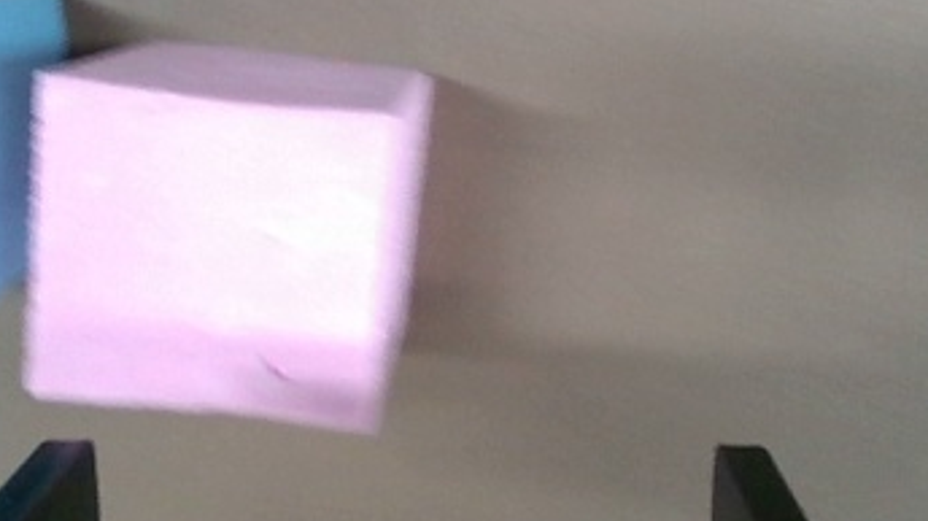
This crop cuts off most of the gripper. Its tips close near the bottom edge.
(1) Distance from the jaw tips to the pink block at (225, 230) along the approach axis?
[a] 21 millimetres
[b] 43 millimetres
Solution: a
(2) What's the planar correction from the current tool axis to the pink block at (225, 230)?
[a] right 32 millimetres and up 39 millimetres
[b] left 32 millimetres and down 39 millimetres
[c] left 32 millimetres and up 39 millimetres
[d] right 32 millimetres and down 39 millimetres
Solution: c
